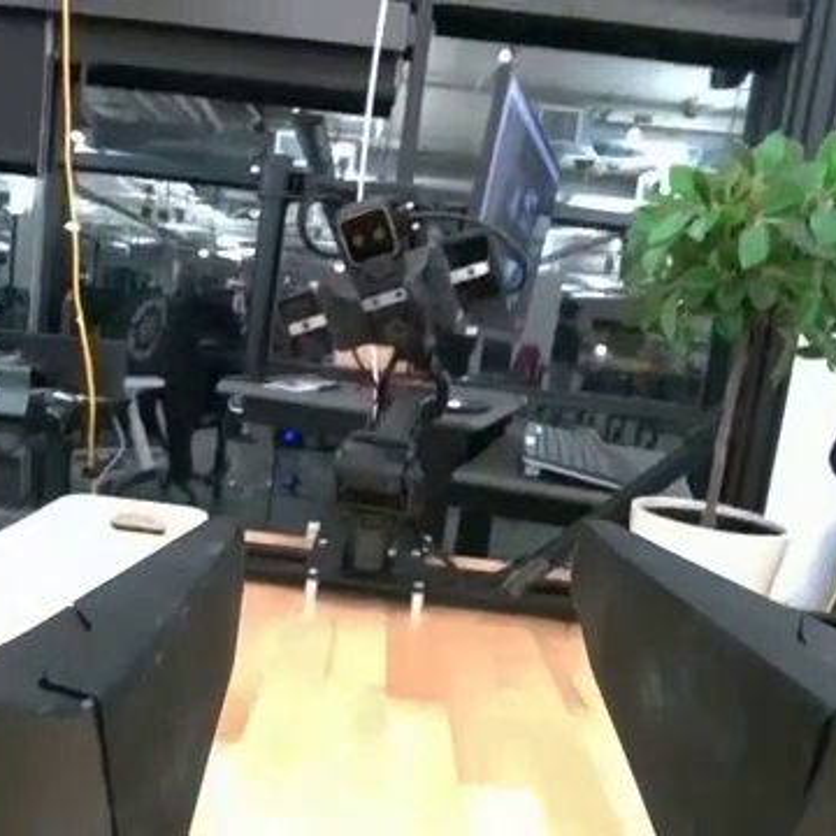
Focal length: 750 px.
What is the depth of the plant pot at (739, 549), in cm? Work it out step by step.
Real span ≈ 13.5 cm
Edges: (641, 499), (778, 563)
Span in pixels = √((778 - 641)² + (563 - 499)²) = 151 px
Distance from the camera = focal length × real span / span in pixels = 750 × 13.5 / 151 = 67.1 cm
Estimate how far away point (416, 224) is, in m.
0.65
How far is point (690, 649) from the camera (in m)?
0.07
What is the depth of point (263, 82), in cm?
336.2
